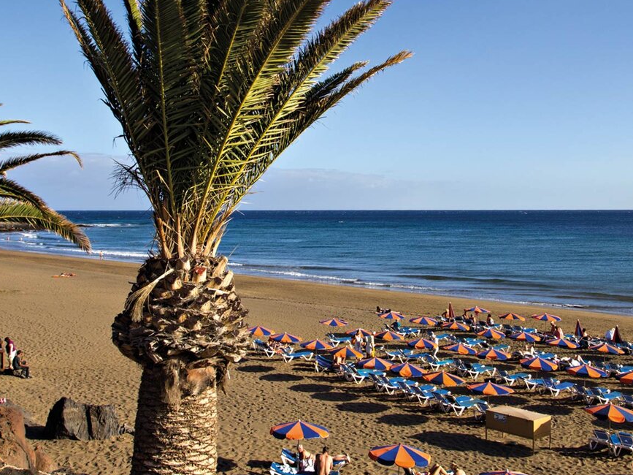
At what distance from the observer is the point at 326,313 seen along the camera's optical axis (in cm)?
3093

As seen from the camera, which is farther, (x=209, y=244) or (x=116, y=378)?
(x=116, y=378)

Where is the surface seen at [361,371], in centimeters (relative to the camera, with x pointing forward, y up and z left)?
(1808, -393, -135)

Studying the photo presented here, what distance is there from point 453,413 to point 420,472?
156 inches

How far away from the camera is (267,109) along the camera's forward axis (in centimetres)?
575

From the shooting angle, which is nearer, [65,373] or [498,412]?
[498,412]

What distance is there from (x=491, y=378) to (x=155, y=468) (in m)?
14.9

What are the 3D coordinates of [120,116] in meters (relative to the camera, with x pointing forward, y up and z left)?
(5.72, 1.10, 1.78)

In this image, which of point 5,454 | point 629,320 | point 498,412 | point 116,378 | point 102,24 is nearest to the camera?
point 102,24

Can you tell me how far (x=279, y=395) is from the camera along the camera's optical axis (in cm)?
1670

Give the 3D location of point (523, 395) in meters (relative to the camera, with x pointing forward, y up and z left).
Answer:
(17.04, -4.46, -5.86)

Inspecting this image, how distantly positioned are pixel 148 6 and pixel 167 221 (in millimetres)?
1823

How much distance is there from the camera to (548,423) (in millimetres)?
12869

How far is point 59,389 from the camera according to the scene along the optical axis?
16.5 m

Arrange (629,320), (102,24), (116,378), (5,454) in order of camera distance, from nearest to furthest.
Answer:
1. (102,24)
2. (5,454)
3. (116,378)
4. (629,320)

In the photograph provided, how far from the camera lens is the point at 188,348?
5086 millimetres

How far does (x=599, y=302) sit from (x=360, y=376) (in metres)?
25.2

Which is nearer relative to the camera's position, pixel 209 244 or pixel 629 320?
pixel 209 244

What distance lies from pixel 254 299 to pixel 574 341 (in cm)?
1805

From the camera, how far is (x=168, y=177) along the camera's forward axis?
5.50 metres

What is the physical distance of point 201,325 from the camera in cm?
514

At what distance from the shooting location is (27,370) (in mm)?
17192

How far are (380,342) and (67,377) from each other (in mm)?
11442
